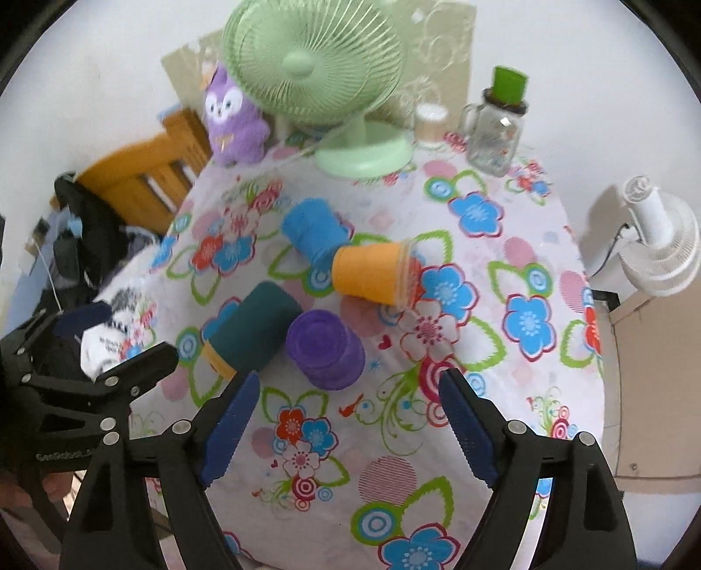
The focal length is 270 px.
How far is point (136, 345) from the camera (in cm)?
33.4
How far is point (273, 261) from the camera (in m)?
0.360
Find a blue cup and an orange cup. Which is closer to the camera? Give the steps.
Blue cup: at (313, 235), depth: about 30.1 cm
Orange cup: at (372, 274), depth: about 26.4 cm
Compare the depths: 26.4 < 30.1
Closer: orange cup
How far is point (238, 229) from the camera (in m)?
0.397
